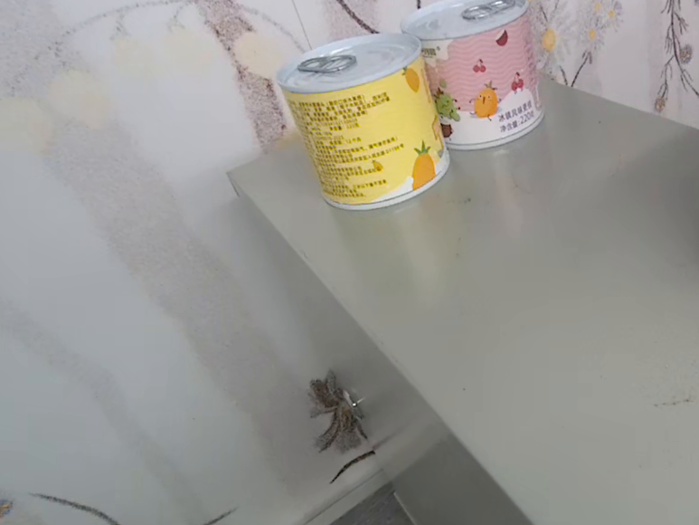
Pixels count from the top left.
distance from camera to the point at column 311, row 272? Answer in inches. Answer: It's about 12.6 inches away.
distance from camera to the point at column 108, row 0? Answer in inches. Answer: It's about 19.2 inches away.
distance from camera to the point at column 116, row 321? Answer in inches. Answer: It's about 22.0 inches away.
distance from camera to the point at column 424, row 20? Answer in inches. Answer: It's about 14.6 inches away.
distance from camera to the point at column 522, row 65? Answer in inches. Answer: It's about 13.6 inches away.
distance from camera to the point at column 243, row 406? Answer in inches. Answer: It's about 24.4 inches away.
